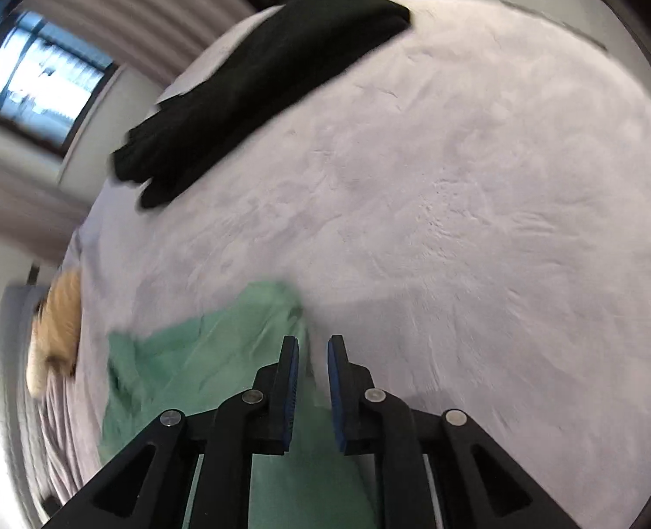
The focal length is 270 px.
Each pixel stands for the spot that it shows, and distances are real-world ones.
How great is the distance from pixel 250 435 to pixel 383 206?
138 mm

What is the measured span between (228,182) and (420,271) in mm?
206

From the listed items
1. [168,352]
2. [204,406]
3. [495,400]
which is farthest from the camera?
[168,352]

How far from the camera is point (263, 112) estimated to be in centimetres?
24.7

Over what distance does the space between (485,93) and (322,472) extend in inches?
10.39

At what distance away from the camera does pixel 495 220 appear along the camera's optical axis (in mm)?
120

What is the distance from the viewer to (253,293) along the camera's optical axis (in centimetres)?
16.9

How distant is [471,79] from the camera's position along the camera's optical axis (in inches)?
5.84

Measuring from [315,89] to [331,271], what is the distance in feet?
0.618

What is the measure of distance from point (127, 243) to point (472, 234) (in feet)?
1.636

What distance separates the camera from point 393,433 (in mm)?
60

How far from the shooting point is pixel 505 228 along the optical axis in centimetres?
11.6

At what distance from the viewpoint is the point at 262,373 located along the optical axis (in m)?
0.095

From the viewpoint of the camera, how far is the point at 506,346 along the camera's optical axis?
9.9cm

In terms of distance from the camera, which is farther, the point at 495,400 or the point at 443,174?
the point at 443,174

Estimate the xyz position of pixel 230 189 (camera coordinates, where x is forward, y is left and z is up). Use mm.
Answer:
(244, 92, 73)

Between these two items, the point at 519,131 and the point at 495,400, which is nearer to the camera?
the point at 495,400

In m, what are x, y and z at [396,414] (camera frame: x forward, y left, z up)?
(0.067, -0.021, -0.043)

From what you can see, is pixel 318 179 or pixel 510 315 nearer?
pixel 510 315

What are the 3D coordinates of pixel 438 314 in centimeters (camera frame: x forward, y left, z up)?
(12.2, -5.6, -2.4)

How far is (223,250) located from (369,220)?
0.417 feet

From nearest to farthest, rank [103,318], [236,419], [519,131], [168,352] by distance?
[236,419], [519,131], [168,352], [103,318]

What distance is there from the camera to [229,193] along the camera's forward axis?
0.243m
